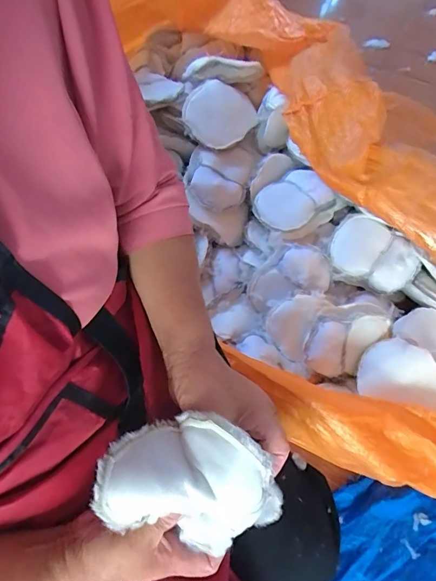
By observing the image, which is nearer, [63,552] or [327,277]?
[63,552]

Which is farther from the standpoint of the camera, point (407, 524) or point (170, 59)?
point (170, 59)

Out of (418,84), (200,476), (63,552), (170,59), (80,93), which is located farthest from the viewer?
(418,84)

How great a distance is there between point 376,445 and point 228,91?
73.7 cm

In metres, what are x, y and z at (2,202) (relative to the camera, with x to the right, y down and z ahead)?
(-0.116, -0.048, 0.208)

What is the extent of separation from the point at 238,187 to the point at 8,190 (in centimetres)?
67.6

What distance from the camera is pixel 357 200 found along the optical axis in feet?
1.427

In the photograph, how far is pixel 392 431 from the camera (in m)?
0.622

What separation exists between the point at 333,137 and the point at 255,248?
1.276ft

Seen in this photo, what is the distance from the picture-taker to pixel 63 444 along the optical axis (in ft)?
1.080

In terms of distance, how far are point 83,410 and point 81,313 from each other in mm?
104

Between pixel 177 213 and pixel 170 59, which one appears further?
pixel 170 59

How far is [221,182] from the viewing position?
82.5cm

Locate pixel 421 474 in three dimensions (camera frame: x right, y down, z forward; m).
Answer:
(0.320, 0.288, 0.608)

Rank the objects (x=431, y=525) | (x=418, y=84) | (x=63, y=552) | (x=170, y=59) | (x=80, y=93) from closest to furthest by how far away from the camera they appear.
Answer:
(x=80, y=93) < (x=63, y=552) < (x=431, y=525) < (x=170, y=59) < (x=418, y=84)

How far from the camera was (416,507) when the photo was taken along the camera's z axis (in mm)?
693

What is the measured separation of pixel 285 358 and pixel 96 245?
1.924 ft

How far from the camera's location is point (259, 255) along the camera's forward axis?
833mm

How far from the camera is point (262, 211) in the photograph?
840 mm

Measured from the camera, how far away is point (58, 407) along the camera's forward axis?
0.332 m

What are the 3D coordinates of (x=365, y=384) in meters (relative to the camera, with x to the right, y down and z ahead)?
(0.281, 0.178, 0.735)

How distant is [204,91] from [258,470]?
2.485ft

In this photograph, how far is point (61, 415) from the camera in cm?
33.2
